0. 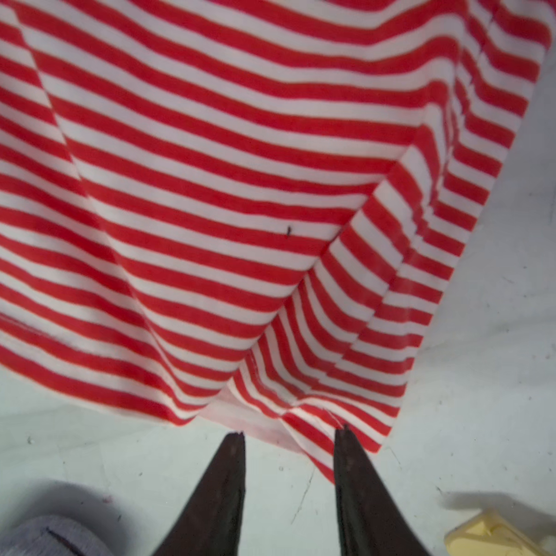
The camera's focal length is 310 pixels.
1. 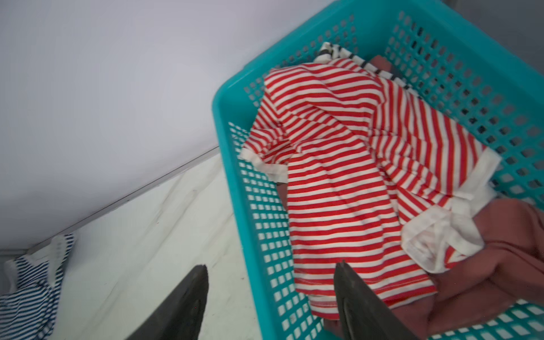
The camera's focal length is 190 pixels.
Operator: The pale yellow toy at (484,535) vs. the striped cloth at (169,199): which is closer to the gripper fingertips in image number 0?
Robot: The striped cloth
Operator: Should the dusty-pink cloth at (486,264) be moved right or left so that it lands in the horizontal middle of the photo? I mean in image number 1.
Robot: Left
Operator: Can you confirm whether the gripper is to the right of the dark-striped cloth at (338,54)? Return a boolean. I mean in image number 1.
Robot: False
